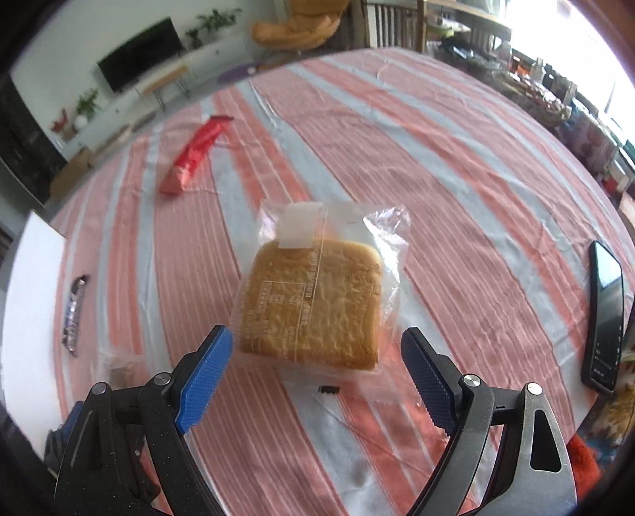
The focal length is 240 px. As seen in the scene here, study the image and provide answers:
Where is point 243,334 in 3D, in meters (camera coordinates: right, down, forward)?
(-0.035, 0.035, 0.114)

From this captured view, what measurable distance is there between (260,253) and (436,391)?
10.8cm

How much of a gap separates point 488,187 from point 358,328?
0.199 m

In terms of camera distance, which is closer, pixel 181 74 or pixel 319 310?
pixel 319 310

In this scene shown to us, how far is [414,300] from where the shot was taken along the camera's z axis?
154 millimetres

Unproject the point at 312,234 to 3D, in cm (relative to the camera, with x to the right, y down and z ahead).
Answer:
(-0.1, -1.5, 12.9)

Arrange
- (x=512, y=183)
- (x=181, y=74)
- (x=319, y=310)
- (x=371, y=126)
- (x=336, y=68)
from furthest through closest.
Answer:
(x=181, y=74) > (x=336, y=68) > (x=371, y=126) > (x=512, y=183) > (x=319, y=310)

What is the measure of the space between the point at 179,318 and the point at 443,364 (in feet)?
0.607

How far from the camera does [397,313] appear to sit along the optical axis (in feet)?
0.499

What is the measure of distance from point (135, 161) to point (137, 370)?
0.350m

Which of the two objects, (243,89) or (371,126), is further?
(243,89)

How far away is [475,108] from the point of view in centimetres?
25.3

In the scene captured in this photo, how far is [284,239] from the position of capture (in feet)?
0.432

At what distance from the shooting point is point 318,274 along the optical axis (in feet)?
0.393

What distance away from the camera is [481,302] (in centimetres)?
14.4

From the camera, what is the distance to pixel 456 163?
0.205 metres

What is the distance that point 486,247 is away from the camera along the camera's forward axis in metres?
0.161
